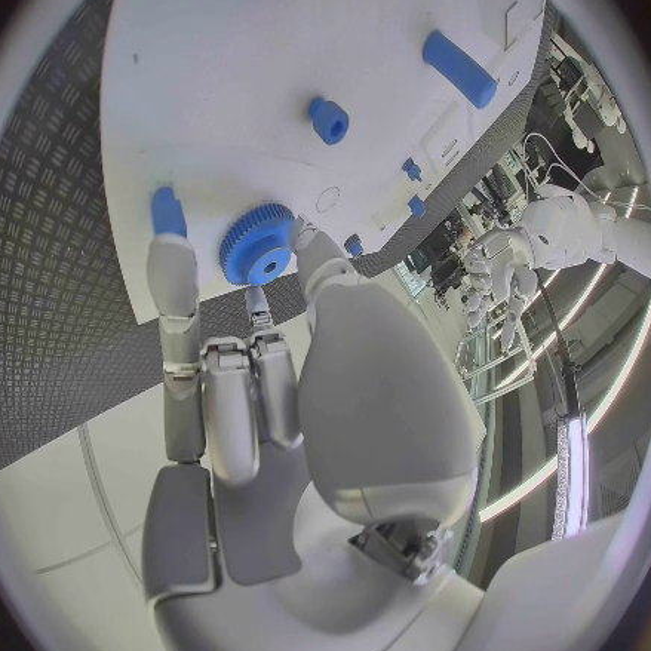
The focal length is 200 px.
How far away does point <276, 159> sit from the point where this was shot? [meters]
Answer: roughly 0.087 meters
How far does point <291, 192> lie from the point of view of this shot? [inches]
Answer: roughly 4.5 inches
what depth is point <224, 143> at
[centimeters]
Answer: roughly 6.2 centimeters
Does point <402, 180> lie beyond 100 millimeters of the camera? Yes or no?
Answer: yes
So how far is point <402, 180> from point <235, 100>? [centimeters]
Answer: roughly 19.8 centimeters
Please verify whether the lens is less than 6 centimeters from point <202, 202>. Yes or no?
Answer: no
